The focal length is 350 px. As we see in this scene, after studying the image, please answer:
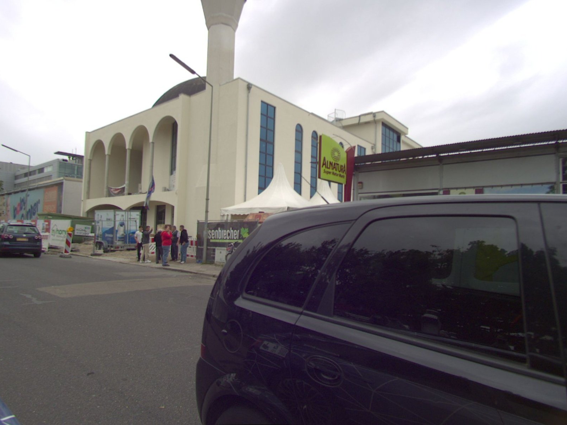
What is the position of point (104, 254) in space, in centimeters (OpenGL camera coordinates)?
(-1082, -244, -2062)

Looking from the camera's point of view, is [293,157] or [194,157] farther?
[293,157]

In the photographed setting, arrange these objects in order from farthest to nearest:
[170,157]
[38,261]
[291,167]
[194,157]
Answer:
[170,157], [291,167], [194,157], [38,261]

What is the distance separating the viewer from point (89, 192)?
3751 cm

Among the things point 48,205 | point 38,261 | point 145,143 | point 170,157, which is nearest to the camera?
point 38,261

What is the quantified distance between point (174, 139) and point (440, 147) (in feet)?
78.7

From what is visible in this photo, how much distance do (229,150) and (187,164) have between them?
4809 millimetres

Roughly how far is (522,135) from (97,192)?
38508 mm

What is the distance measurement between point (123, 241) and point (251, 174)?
31.2 feet

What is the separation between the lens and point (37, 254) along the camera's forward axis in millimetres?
15443

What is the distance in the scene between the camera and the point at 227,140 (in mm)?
24324

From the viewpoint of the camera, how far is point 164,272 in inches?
509

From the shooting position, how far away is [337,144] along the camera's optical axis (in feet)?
47.7

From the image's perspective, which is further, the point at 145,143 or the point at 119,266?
the point at 145,143

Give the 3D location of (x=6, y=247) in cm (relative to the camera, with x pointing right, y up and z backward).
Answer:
(-1173, -143, -1421)

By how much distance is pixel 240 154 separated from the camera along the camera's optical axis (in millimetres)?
24064

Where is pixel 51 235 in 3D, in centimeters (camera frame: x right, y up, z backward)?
(-1604, -155, -2342)

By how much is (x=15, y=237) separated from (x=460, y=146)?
61.9 feet

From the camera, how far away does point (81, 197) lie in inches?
1461

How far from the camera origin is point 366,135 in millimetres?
42377

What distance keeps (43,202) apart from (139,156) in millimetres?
15864

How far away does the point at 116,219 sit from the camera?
67.5ft

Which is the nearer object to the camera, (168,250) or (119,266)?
(119,266)
